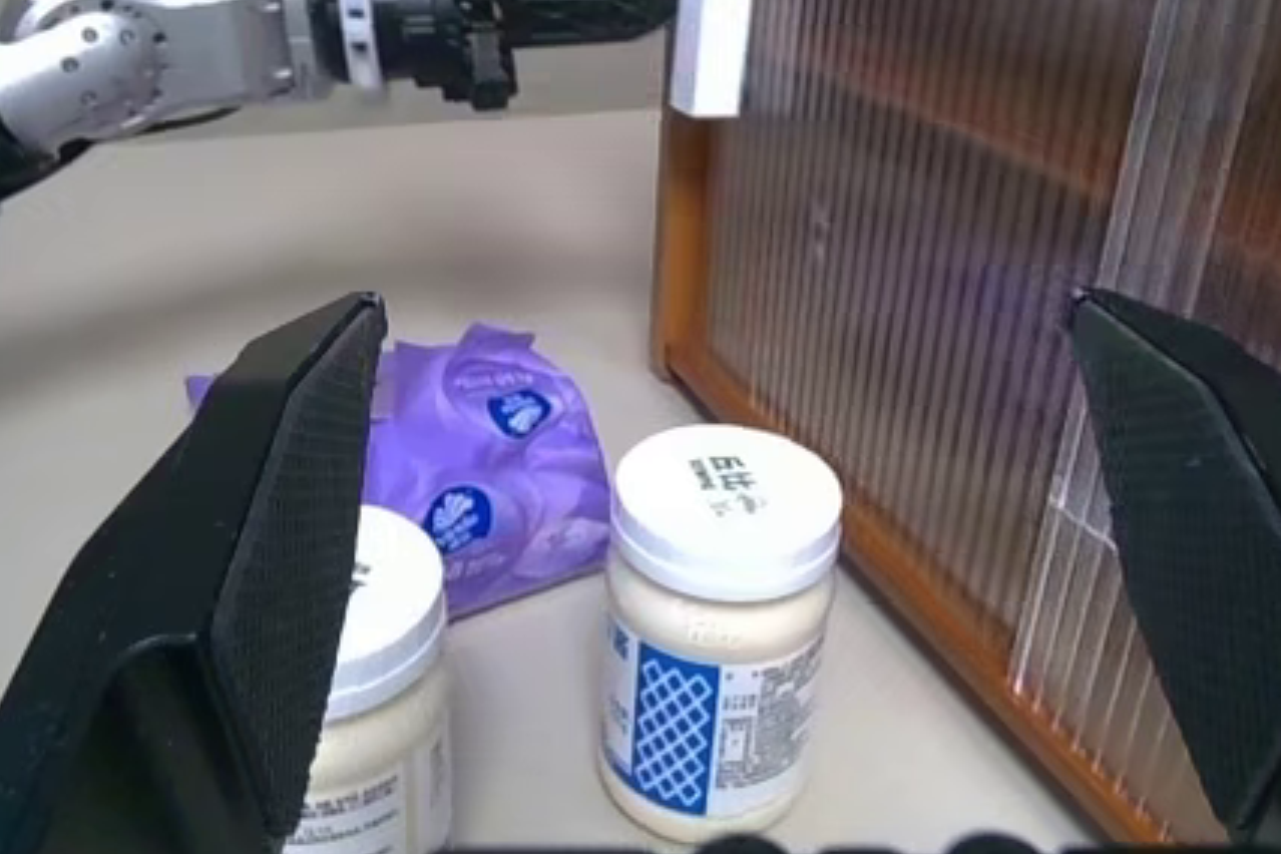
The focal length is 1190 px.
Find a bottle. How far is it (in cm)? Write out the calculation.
Location: (723, 551)
Opposite edges: (607, 623), (819, 645)
Apparent size = √((819 − 607)² + (645 − 623)²) = 213 px
True size ≈ 5.0 cm
Distance from the camera = focal length × true size ÷ apparent size = 1190 × 5.0 ÷ 213 = 27.9 cm
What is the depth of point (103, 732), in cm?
6.3
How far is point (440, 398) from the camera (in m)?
0.356
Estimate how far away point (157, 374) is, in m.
0.481
